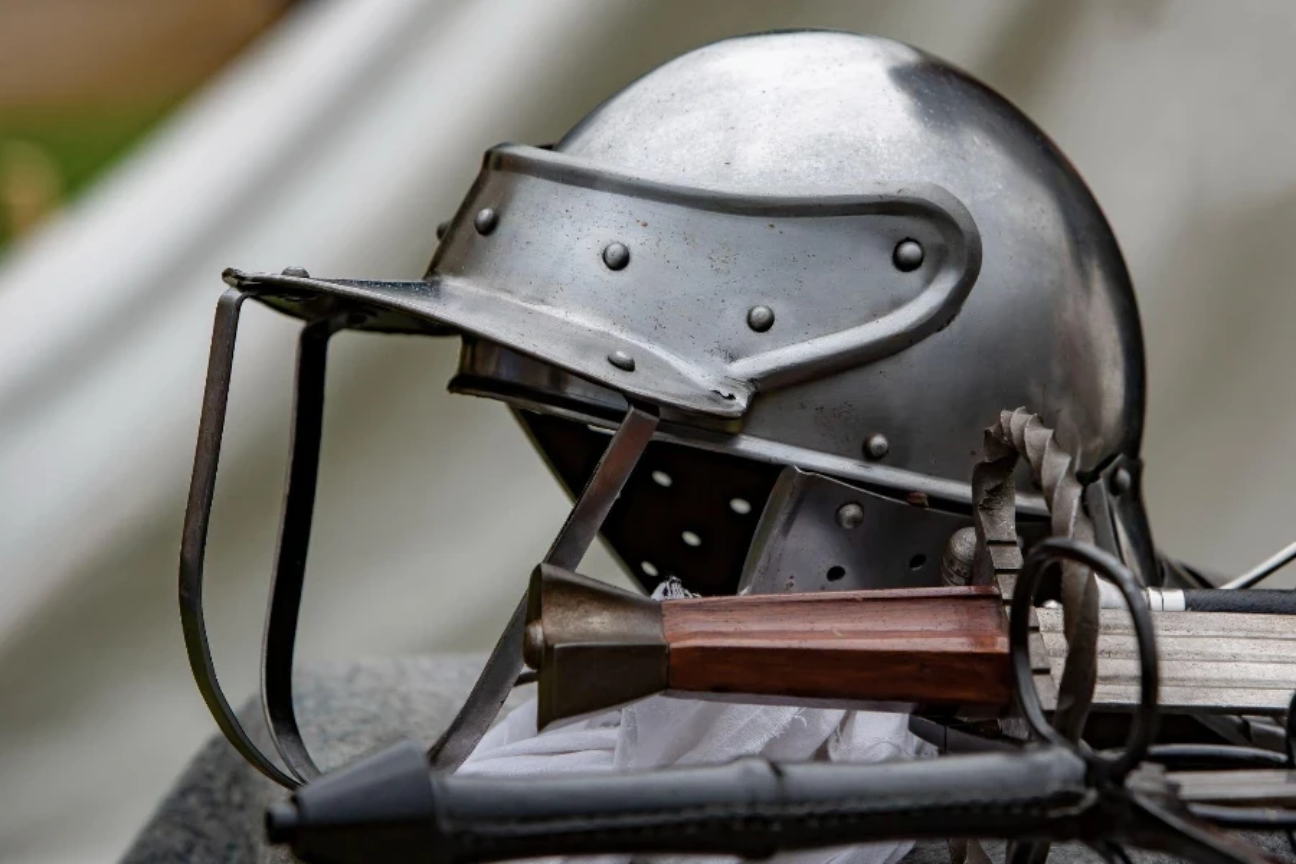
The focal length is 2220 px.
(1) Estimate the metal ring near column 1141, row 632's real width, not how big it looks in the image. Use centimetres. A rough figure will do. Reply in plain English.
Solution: To fit around the metal ring near column 1141, row 632, the fingers should spread 4 centimetres.
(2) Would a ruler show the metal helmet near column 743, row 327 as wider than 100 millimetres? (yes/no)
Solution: yes
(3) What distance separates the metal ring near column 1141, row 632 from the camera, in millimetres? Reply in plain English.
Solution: Relative to the camera, the metal ring near column 1141, row 632 sits at a depth of 599 millimetres.
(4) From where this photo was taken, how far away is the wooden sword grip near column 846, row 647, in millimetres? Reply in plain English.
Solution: From where the picture was taken, the wooden sword grip near column 846, row 647 is about 702 millimetres away.
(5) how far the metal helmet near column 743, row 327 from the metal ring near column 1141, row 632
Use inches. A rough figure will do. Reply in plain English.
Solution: Taking depth into account, the metal helmet near column 743, row 327 and the metal ring near column 1141, row 632 are 9 inches apart.
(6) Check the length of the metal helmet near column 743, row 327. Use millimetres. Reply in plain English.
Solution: Judging from the image, the metal helmet near column 743, row 327 is about 344 millimetres long.
